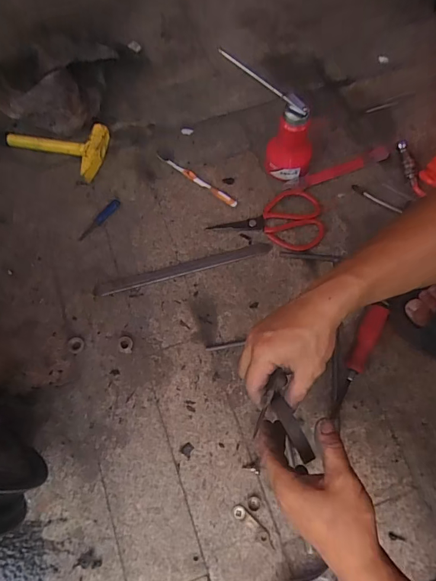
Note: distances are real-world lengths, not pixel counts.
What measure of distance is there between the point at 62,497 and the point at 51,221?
0.43 m

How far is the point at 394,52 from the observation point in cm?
76.6

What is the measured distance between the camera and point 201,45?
73.4cm

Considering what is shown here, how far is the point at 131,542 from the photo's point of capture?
50.1 cm

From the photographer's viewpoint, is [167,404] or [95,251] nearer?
[167,404]

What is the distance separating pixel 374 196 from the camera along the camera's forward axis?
0.66 meters

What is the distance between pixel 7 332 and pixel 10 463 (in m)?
0.24

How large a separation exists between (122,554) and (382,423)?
1.269ft

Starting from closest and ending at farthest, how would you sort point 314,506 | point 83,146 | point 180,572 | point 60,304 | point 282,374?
point 314,506 → point 282,374 → point 180,572 → point 60,304 → point 83,146

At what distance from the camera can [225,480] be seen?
522 millimetres

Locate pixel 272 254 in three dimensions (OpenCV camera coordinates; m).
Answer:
(0.089, -0.060, 0.632)

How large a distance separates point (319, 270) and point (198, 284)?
19.4cm

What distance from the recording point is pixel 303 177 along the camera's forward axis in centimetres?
65.8

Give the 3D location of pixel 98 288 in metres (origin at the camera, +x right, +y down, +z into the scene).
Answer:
(-0.190, -0.003, 0.615)

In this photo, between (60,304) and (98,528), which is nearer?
(98,528)

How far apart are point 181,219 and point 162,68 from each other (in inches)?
12.19

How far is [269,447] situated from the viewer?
0.37 metres

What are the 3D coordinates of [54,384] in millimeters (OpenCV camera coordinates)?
(-241, 138, 569)

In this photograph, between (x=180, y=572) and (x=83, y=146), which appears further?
(x=83, y=146)

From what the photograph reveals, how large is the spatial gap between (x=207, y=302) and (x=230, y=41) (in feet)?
1.75

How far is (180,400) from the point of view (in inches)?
21.96

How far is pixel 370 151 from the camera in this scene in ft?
2.29

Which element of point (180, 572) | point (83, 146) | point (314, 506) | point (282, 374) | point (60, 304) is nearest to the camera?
point (314, 506)
